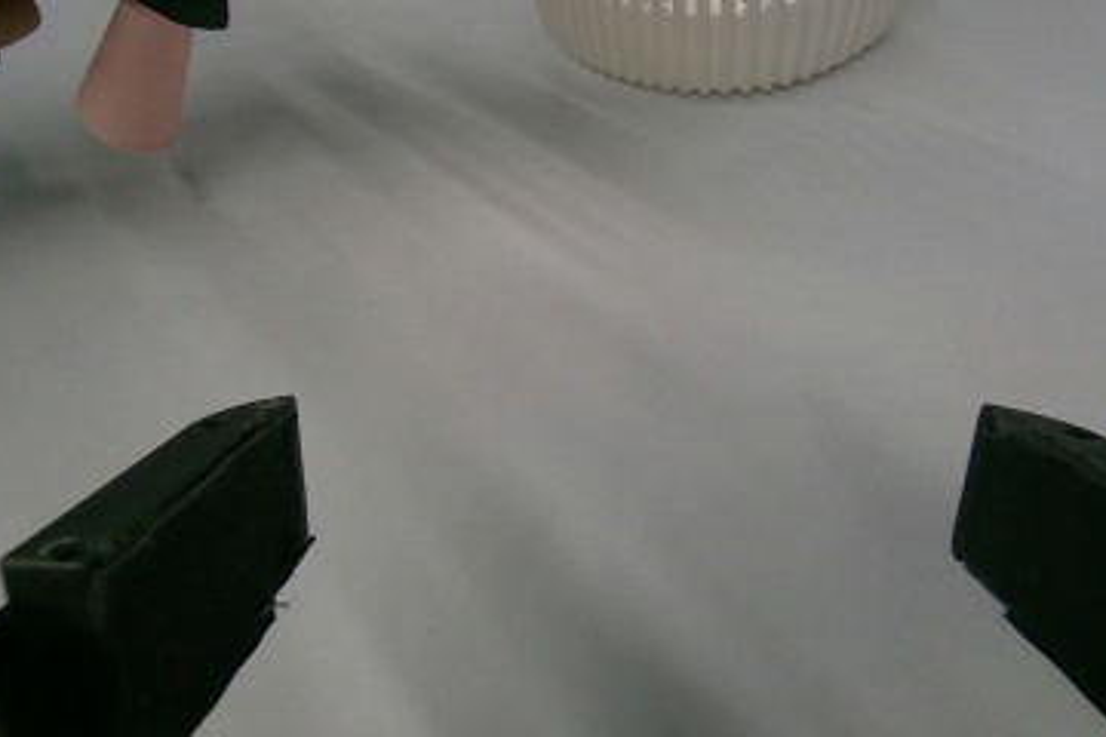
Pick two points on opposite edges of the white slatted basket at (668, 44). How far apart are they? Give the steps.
Actual span: about 11.5 cm
Edges: (560, 46), (870, 46)
Apparent span = 870 - 560 = 310 px
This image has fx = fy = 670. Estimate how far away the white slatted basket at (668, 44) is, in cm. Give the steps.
Distance = focal length * actual span / apparent span = 670 * 11.5 / 310 = 24.9 cm
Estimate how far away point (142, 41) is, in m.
0.206
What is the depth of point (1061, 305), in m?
0.168
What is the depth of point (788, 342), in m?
0.176
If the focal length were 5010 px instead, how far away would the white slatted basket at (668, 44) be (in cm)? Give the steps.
Distance = focal length * actual span / apparent span = 5010 * 11.5 / 310 = 185.9 cm
